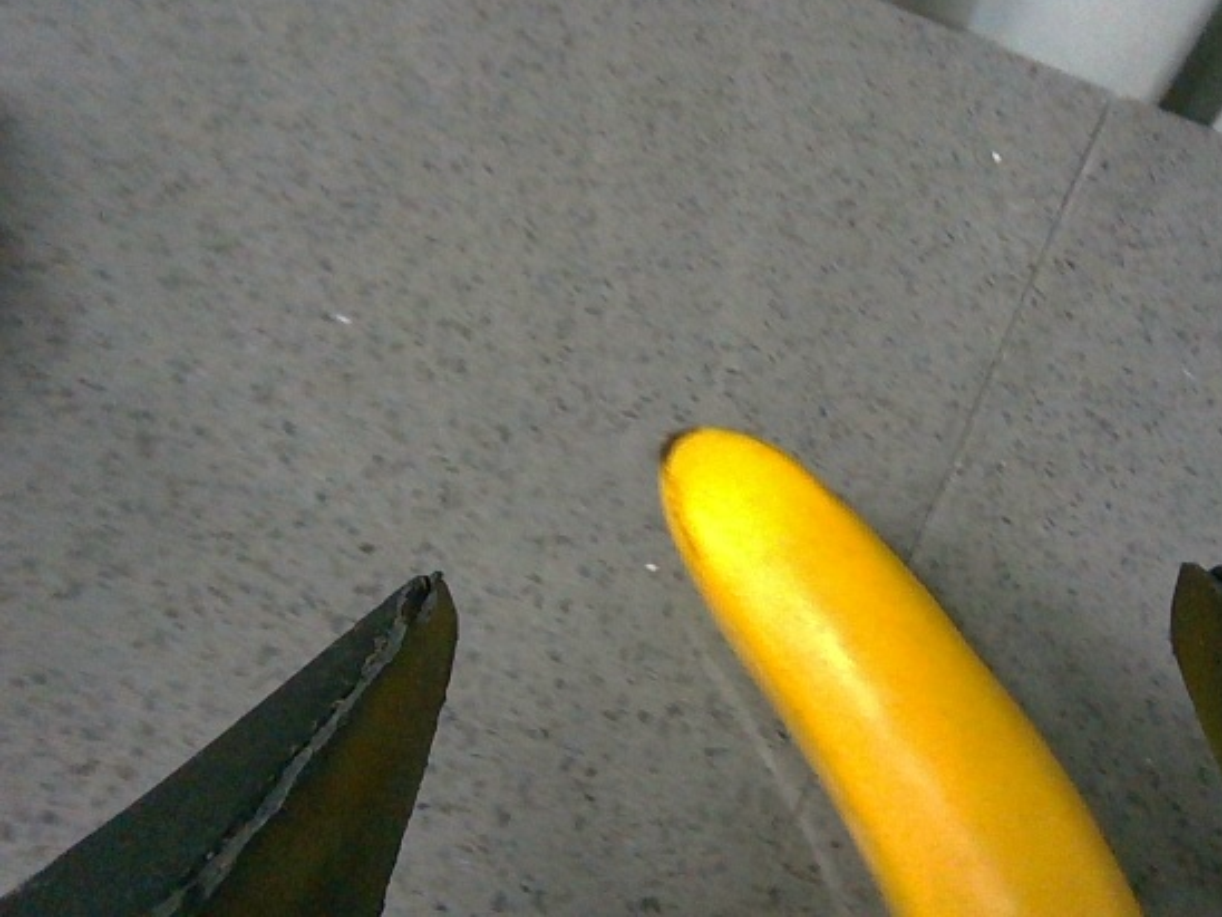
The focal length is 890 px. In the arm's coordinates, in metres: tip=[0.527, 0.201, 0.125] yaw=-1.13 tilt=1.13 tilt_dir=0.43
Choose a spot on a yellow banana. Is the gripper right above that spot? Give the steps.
Yellow banana: at (968, 822)
Going straight down, the gripper lands at: (732, 769)
Offset right in the picture ≈ 0.035 m
Offset up in the picture ≈ -0.014 m
Picture right, in the arm's axes = (cos(yaw), sin(yaw)) = (cos(-1.13), sin(-1.13)) = (0.427, -0.904)
Picture up, in the arm's axes = (-sin(yaw), cos(yaw)) = (0.904, 0.427)
Move = offset right × picture right + offset up × picture up = 0.035 × (0.427, -0.904) + (-0.014) × (0.904, 0.427) = (0.002, -0.038) m
New position = tip + move = (0.527, 0.201) + (0.002, -0.038) = (0.529, 0.163) m
Distance to move = √(0.002² + (-0.038)²) = 0.038 m
Lined up (within 0.02 m)? 0.038 ≥ 0.02, so no
